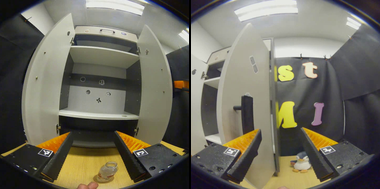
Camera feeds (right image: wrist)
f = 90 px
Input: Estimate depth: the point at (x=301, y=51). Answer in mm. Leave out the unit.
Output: 1165
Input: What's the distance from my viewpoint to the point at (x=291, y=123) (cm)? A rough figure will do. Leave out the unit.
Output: 80
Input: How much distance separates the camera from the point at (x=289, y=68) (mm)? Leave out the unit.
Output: 986
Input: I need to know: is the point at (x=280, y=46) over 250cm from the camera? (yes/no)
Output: No.
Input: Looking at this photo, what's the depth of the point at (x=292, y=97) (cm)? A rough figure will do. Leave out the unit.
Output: 86
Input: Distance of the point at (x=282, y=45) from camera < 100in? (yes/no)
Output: Yes.
